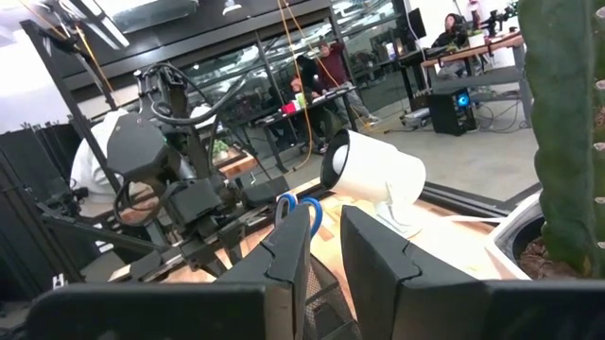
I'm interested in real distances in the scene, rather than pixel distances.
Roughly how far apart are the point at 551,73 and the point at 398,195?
331 mm

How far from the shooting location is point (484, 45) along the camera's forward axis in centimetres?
293.9

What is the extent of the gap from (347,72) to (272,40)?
1.217m

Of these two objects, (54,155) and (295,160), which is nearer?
(54,155)

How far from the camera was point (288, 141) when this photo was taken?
441.8cm

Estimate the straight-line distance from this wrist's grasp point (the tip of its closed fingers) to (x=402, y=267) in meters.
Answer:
0.046

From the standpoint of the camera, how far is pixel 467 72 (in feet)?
11.623

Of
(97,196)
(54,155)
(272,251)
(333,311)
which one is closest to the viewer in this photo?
(272,251)

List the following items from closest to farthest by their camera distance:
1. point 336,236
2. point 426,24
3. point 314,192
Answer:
1. point 336,236
2. point 314,192
3. point 426,24

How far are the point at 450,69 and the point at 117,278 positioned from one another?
153.23 inches

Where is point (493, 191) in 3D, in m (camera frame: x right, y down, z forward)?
(1.329, 0.159, 2.097)

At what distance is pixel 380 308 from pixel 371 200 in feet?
1.498

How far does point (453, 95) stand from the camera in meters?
3.226

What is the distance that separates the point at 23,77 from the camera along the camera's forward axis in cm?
329.8

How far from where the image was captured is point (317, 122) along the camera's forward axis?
434.1cm

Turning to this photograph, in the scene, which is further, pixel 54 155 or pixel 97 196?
pixel 54 155

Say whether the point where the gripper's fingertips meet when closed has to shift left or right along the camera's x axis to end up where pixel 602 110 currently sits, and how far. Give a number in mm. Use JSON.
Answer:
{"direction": "right", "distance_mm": 136}

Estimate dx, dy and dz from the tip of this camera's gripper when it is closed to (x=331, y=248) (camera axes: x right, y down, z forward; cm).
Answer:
(4.7, 13.1, 46.2)

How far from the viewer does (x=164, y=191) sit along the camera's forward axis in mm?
354

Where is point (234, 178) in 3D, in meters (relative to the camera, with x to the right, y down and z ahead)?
(-0.382, 0.063, 1.793)

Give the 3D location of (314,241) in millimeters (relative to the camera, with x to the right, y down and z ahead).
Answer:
(28, 148, 621)

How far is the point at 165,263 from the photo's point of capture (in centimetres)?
71.7

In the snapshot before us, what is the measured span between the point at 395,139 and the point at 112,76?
4.026m

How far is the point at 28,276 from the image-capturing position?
3109 millimetres

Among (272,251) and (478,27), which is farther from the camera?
(478,27)

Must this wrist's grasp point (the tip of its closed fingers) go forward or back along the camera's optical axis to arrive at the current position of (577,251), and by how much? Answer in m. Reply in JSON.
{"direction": "forward", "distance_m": 0.095}

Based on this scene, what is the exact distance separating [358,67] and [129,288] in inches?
198.07
